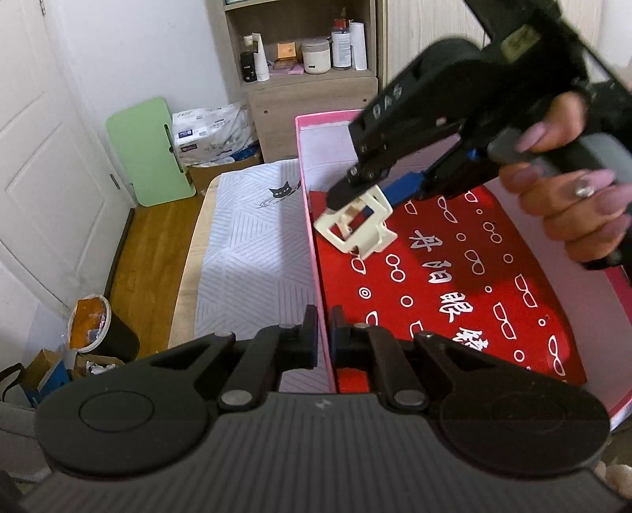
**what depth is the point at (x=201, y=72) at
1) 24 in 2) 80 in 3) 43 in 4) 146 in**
3) 43 in

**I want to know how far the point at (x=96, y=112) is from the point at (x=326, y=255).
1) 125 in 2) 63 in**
2) 63 in

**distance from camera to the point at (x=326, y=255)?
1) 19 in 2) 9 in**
2) 9 in

